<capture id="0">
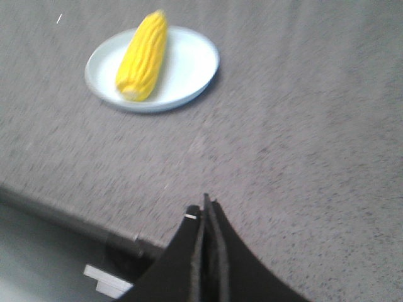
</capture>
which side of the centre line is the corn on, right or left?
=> left
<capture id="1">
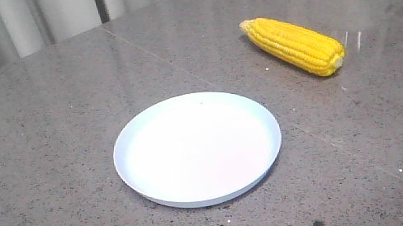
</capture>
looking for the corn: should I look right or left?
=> right
